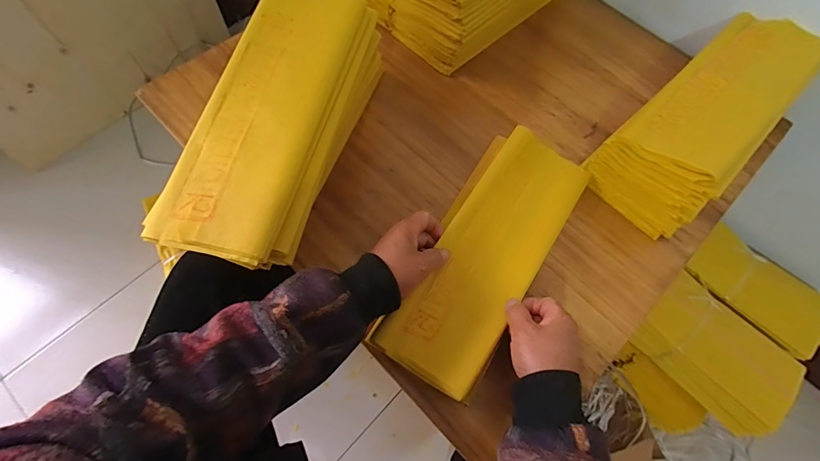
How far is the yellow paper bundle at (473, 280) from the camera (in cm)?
46.5
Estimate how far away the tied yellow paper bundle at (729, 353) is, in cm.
68.2
